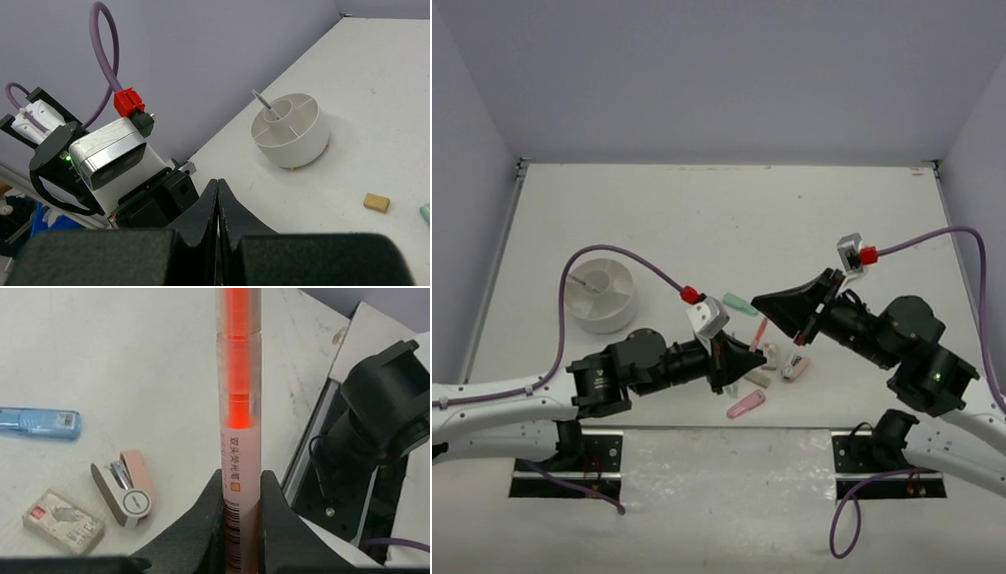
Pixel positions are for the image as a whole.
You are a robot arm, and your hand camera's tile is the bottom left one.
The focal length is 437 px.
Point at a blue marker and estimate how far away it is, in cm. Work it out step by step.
Location: (26, 421)
Edges: (25, 435), (26, 407)
Apparent size = √((26 − 25)² + (435 − 407)²) = 28 px
True size ≈ 2.5 cm
Depth = focal length × true size / apparent size = 437 × 2.5 / 28 = 39.0 cm
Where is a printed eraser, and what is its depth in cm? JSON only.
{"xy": [65, 520], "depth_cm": 33.6}
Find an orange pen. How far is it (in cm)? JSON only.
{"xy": [236, 381], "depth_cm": 10.0}
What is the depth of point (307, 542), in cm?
8.4
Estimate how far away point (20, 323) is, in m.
0.438
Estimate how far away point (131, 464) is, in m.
0.375
